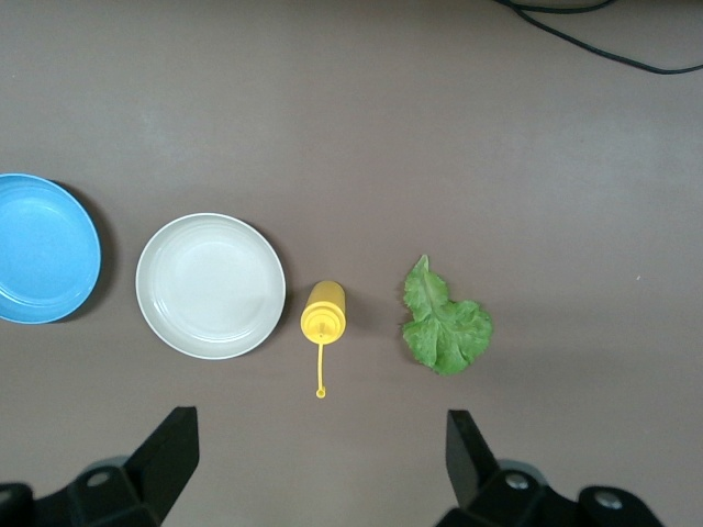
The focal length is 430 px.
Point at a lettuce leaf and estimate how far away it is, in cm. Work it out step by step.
Pixel: (443, 324)
Opposite edges: (403, 290), (476, 357)
Span in pixels = √((476 - 403)² + (357 - 290)²) = 99 px
Physical span ≈ 14.1 cm
Depth = focal length · physical span / span in pixels = 430 · 14.1 / 99 = 61.2 cm
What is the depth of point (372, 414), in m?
0.618
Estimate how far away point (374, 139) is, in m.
0.559
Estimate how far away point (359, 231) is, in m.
0.578
